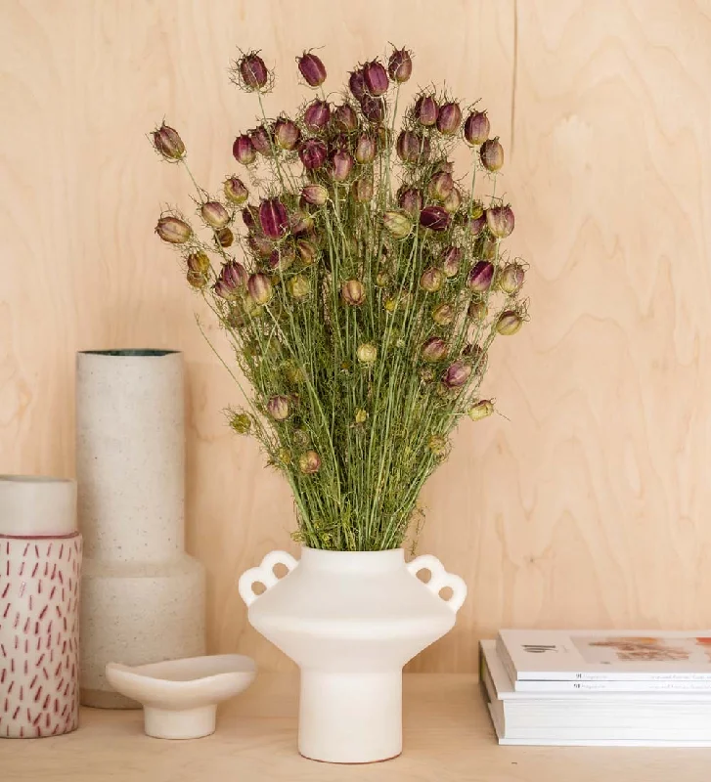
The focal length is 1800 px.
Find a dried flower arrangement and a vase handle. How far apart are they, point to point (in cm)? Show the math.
Dried flower arrangement: at (355, 291), depth ≈ 160.8 cm
Vase handle: at (440, 580), depth ≈ 173.1 cm
Difference in the image plane ≈ 28.2 cm
Depth difference = 173.1 - 160.8 = 12.3 cm
Total distance = √(difference in the image plane² + depth difference²) = √(28.2² + 12.3²) = 30.8 cm
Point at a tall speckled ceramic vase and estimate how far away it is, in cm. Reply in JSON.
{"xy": [132, 517], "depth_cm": 186.5}
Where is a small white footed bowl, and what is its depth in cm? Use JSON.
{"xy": [182, 691], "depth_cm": 169.4}
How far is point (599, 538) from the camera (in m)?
1.991
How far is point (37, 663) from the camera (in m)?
1.725
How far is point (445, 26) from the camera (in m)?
1.989
